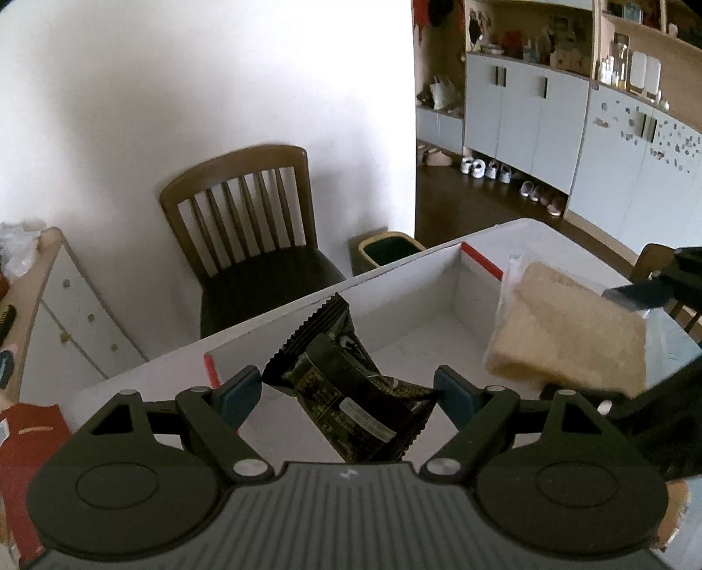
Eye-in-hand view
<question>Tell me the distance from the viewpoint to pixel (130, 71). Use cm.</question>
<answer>Roughly 57 centimeters.</answer>
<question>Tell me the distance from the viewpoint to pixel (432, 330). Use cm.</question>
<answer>Roughly 38 centimeters.</answer>
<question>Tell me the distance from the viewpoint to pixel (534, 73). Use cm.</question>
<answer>Roughly 147 centimeters.</answer>
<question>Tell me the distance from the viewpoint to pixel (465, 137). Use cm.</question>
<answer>Roughly 228 centimeters.</answer>
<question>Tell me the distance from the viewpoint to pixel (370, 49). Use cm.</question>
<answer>Roughly 86 centimeters.</answer>
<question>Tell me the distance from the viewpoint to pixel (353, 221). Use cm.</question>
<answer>Roughly 128 centimeters.</answer>
